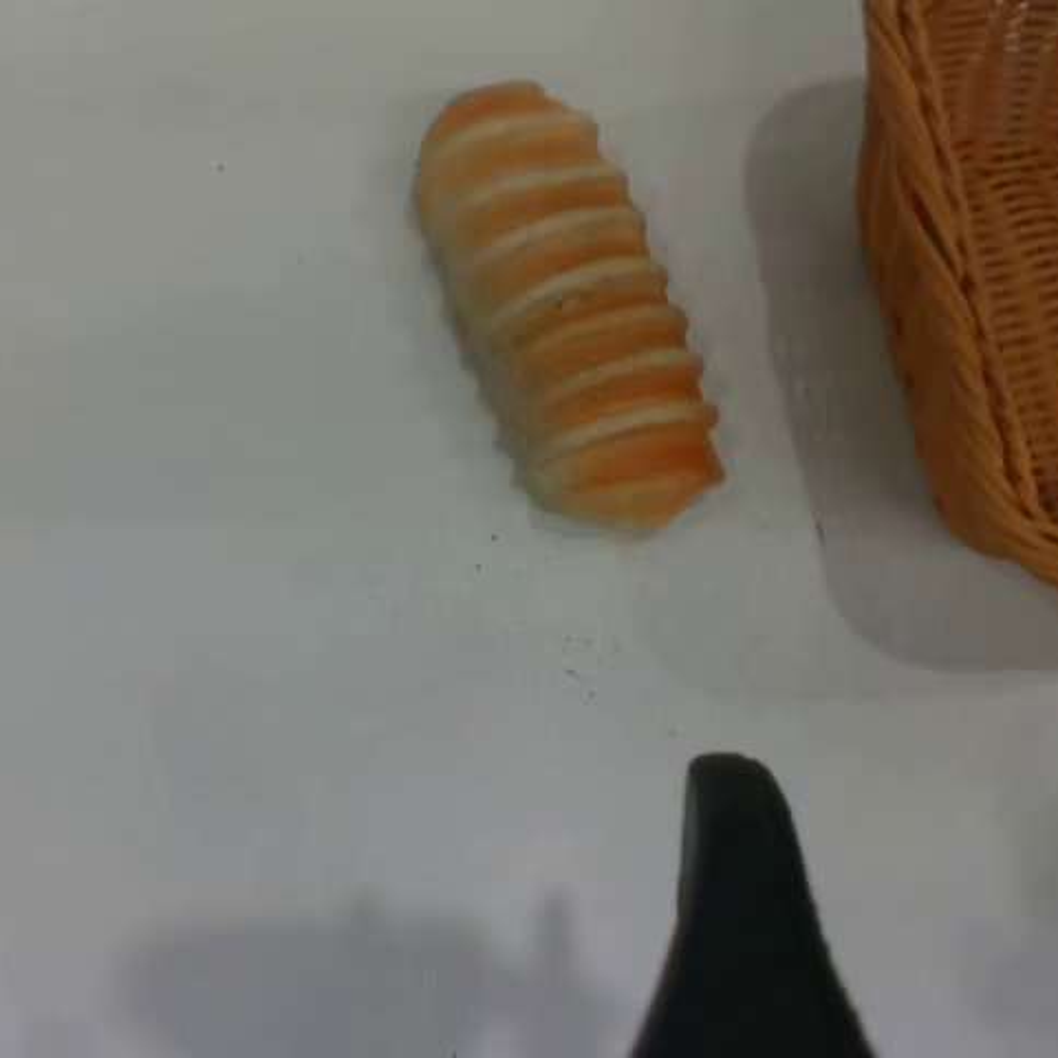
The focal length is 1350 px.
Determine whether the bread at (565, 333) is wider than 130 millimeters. No
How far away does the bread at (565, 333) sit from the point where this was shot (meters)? Approximately 0.388 meters.
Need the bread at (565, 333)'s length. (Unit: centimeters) Estimated 14.7 centimeters.
